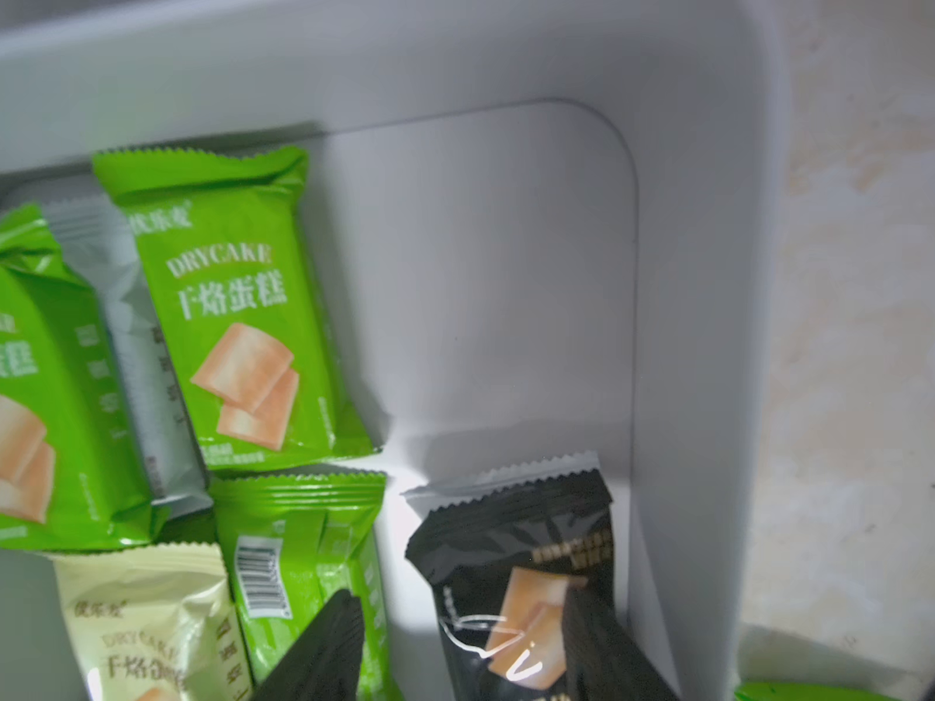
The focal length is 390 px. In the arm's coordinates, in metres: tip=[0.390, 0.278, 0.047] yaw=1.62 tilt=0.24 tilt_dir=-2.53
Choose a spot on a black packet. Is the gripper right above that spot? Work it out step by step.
Black packet: pixel (505, 551)
Where the gripper would land: (467, 588)
Gap right in the picture ~ 0.009 m
Gap up in the picture ~ 0.012 m
Picture right, in the arm's axes = (cos(yaw), sin(yaw)) = (cos(1.62), sin(1.62)) = (-0.049, 0.999)
Picture up, in the arm's axes = (-sin(yaw), cos(yaw)) = (-0.999, -0.049)
Move = gap right * picture right + gap up * picture up = 0.009 * (-0.049, 0.999) + 0.012 * (-0.999, -0.049) = (-0.012, 0.008) m
Target = tip + move = (0.390, 0.278) + (-0.012, 0.008) = (0.378, 0.286) m
Length of the move = sqrt((-0.012)**2 + 0.008**2) = 0.014 m
Lined up (within 0.02 m)? 0.014 < 0.02, so yes
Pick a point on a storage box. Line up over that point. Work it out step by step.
Storage box: pixel (548, 147)
Where the gripper would land: (467, 588)
Gap right in the picture ~ 0.016 m
Gap up in the picture ~ 0.096 m
Picture right, in the arm's axes = (cos(yaw), sin(yaw)) = (cos(1.62), sin(1.62)) = (-0.049, 0.999)
Picture up, in the arm's axes = (-sin(yaw), cos(yaw)) = (-0.999, -0.049)
Move = gap right * picture right + gap up * picture up = 0.016 * (-0.049, 0.999) + 0.096 * (-0.999, -0.049) = (-0.097, 0.011) m
Target = tip + move = (0.390, 0.278) + (-0.097, 0.011) = (0.293, 0.289) m
Length of the move = sqrt((-0.097)**2 + 0.011**2) = 0.098 m
Lined up before the move (within 0.02 m)? 0.098 >= 0.02, so no
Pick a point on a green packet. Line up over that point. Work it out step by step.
Green packet: pixel (209, 208)
Where the gripper would land: (467, 588)
Gap right in the picture ~ -0.059 m
Gap up in the picture ~ 0.082 m
Picture right, in the arm's axes = (cos(yaw), sin(yaw)) = (cos(1.62), sin(1.62)) = (-0.049, 0.999)
Picture up, in the arm's axes = (-sin(yaw), cos(yaw)) = (-0.999, -0.049)
Move = gap right * picture right + gap up * picture up = -0.059 * (-0.049, 0.999) + 0.082 * (-0.999, -0.049) = (-0.079, -0.063) m
Target = tip + move = (0.390, 0.278) + (-0.079, -0.063) = (0.311, 0.215) m
Length of the move = sqrt((-0.079)**2 + (-0.063)**2) = 0.101 m
Lined up before the move (within 0.02 m)? 0.101 >= 0.02, so no
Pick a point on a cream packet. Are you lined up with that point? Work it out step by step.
Cream packet: pixel (146, 604)
Where the gripper would land: (467, 588)
Gap right in the picture ~ -0.088 m
Gap up in the picture ~ -0.013 m
Picture right, in the arm's axes = (cos(yaw), sin(yaw)) = (cos(1.62), sin(1.62)) = (-0.049, 0.999)
Picture up, in the arm's axes = (-sin(yaw), cos(yaw)) = (-0.999, -0.049)
Move = gap right * picture right + gap up * picture up = -0.088 * (-0.049, 0.999) + (-0.013) * (-0.999, -0.049) = (0.017, -0.087) m
Target = tip + move = (0.390, 0.278) + (0.017, -0.087) = (0.407, 0.191) m
Length of the move = sqrt(0.017**2 + (-0.087)**2) = 0.089 m
Lined up (within 0.02 m)? 0.089 >= 0.02, so no
